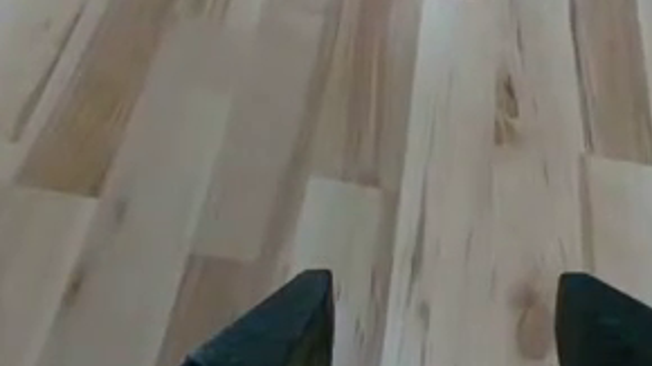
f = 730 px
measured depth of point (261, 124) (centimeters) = 35.8
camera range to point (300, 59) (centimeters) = 38.3
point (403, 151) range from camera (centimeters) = 35.6
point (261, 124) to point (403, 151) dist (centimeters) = 7.0
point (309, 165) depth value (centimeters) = 34.7
